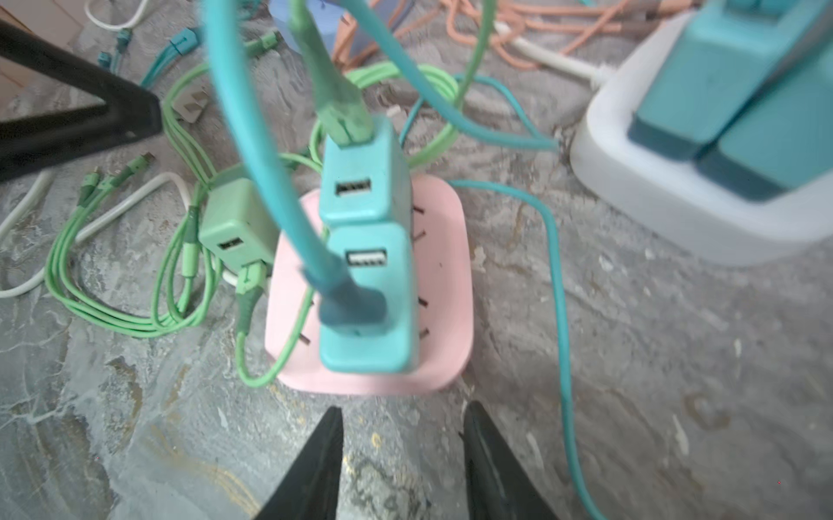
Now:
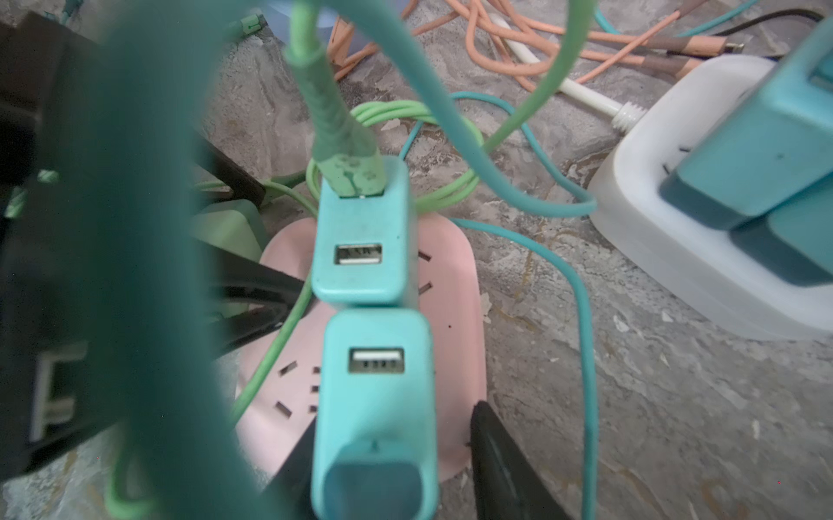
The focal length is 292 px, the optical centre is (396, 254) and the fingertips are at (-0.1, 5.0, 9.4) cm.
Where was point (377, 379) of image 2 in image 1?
[367, 270]
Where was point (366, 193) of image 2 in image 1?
[358, 140]
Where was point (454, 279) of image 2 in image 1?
[444, 226]
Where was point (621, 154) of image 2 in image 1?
[593, 107]
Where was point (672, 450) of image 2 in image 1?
[656, 370]
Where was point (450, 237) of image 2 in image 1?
[440, 192]
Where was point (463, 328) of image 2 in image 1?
[452, 265]
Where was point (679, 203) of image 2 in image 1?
[646, 143]
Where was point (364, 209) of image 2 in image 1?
[357, 154]
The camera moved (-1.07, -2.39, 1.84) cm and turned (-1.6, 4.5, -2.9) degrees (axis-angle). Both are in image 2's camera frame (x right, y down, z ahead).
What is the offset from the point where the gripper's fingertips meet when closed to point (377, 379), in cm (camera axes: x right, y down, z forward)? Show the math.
Match in image 1: (367, 270)
Lens distortion: small
Corrected for the turn = (367, 270) rotated by (1.6, -4.5, 2.9) degrees = (343, 260)
Shift in y = 260 - 379 = -119 px
Pixels from centre = 260 - 254 = 6 px
Depth = (focal length * move down - pixels from centre * move ahead) / shift = (292 * (-2.39) - 6 * 1.84) / (-119) = (-697.88 - 11.04) / (-119) = -708.92 / (-119) = 6.0 cm
Right of the camera: about -0.4 cm
Down from the camera: about 2.4 cm
Offset = (right, down, depth) - fingertips = (-0.4, 2.4, 6.0) - (-0.1, 5.0, 9.4) = (-0.3, -2.6, -3.4) cm
Would the fingertips close on that exact spot? no
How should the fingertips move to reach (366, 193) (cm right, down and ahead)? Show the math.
Match in image 1: (358, 140)
Lens distortion: small, but non-square pixels can throw off triangulation
Depth by eye: about 7.8 cm
Right of the camera = (x - centre x) * depth / focal length = (366 - 396) * 7.8 / 292 = -0.8 cm
Down from the camera = (y - centre y) * depth / focal length = (193 - 254) * 7.8 / 292 = -1.6 cm
Offset = (right, down, depth) - fingertips = (-0.8, -1.6, 7.8) - (-0.1, 5.0, 9.4) = (-0.7, -6.6, -1.6) cm
Would the fingertips close on that exact spot? no
